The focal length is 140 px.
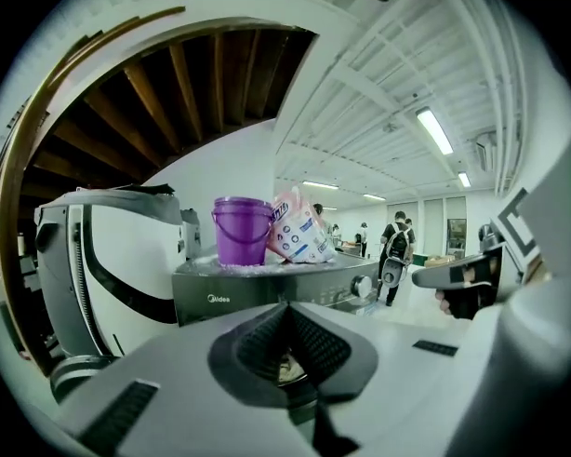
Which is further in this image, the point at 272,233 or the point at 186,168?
the point at 186,168

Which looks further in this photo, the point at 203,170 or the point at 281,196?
the point at 203,170

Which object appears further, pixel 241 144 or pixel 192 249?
pixel 241 144

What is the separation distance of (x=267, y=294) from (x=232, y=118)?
6.129ft

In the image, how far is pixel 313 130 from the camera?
200.8 centimetres

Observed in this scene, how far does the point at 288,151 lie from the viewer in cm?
262.4

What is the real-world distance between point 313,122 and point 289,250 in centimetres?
222.4

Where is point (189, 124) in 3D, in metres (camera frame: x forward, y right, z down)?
(0.993, -0.897, -0.992)

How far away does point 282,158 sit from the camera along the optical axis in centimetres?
294.0

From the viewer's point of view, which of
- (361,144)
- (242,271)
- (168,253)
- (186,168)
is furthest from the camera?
(361,144)

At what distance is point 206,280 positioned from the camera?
9.14 inches

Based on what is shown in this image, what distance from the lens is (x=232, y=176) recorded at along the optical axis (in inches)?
60.42

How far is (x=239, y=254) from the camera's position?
31.8 cm

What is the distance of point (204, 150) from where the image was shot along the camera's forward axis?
1.374 m

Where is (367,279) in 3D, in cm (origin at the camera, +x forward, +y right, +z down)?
(34.1, 22.7, 14.0)

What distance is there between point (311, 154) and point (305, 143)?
0.337 metres

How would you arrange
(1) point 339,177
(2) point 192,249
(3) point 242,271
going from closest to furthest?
1. (3) point 242,271
2. (2) point 192,249
3. (1) point 339,177

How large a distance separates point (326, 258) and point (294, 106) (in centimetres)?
173.9

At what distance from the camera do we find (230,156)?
1507mm

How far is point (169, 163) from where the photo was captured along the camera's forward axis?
4.015 feet

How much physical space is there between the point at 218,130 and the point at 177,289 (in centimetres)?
177.4

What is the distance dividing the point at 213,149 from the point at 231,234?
5.290ft

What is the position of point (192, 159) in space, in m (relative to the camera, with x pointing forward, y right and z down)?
(1.336, -1.044, -0.792)
